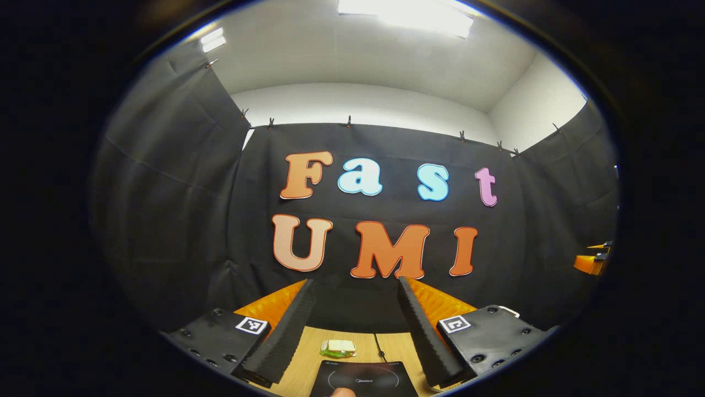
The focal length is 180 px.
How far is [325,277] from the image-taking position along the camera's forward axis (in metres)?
0.723

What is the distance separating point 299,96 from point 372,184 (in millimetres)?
2200

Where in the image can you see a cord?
[379,349]

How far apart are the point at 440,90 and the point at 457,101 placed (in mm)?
358

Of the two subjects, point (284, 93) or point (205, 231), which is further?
point (284, 93)

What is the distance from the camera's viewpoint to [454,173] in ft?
2.667

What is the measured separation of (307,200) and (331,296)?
1.755ft

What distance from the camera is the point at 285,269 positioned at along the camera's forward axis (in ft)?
2.456

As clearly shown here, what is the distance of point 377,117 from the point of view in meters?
1.950

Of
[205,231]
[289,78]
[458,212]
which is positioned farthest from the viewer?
[289,78]

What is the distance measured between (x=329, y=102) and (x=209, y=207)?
2081mm

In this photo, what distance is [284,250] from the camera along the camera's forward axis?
75.0 cm

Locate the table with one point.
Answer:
(308, 358)

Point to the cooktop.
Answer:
(363, 379)

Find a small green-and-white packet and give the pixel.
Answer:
(337, 347)

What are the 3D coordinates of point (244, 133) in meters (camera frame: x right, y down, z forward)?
(-0.711, -0.496, 0.937)

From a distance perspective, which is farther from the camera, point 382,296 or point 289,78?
point 289,78

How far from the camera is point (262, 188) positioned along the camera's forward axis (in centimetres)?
85.5

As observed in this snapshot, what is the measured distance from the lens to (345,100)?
2.019m

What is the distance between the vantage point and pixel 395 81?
2036 mm

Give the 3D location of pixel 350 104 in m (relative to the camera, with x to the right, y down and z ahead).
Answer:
(-0.017, -1.401, 2.000)
